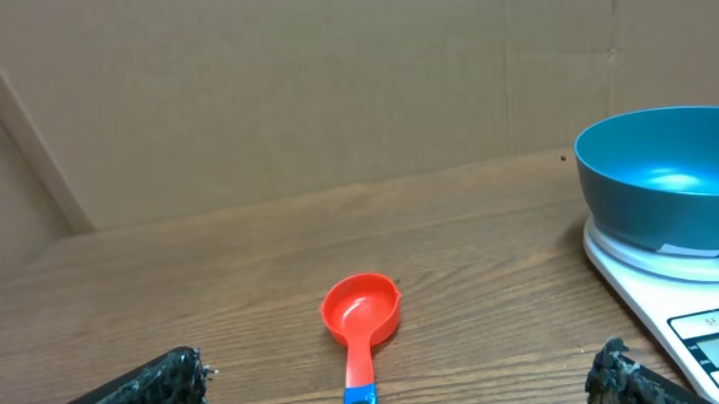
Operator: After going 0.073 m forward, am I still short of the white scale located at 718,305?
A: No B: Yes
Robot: B
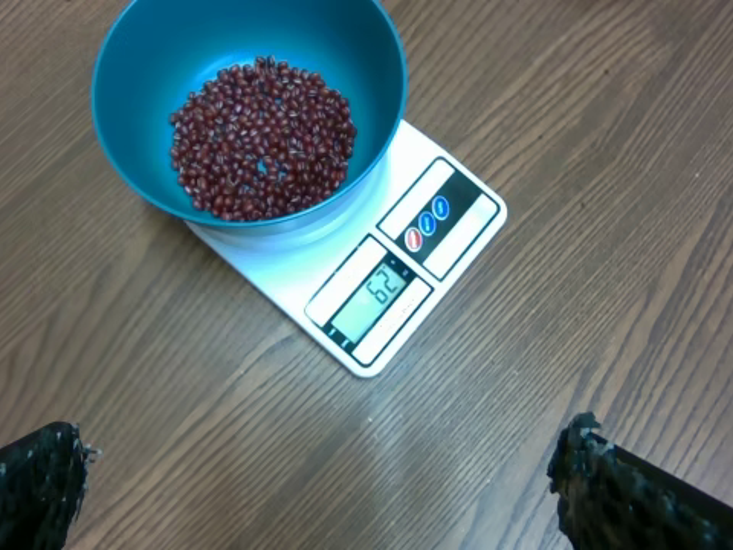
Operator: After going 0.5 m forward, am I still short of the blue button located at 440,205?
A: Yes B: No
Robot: B
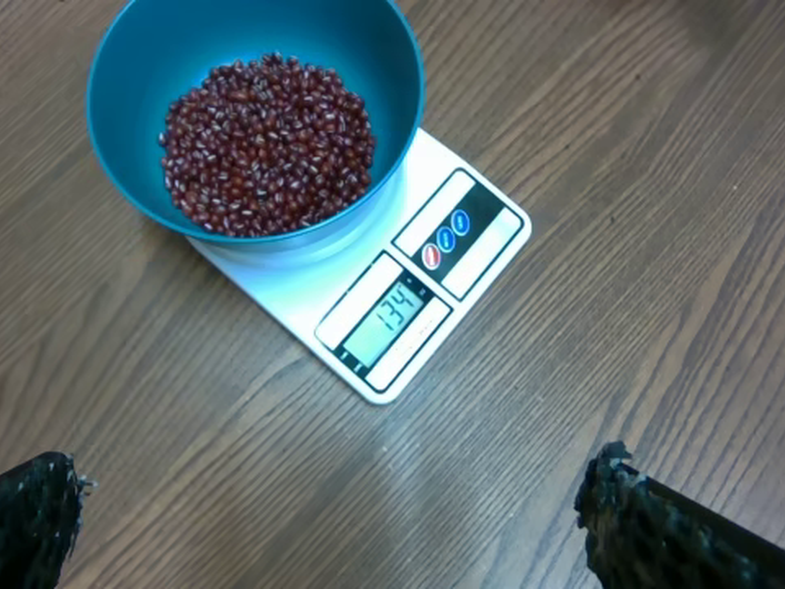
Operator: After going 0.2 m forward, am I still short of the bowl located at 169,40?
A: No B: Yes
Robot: B
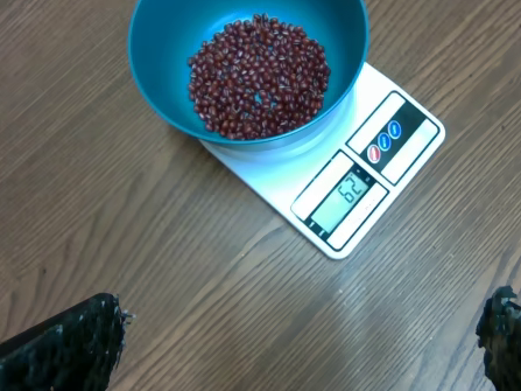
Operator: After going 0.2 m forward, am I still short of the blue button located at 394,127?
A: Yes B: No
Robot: A
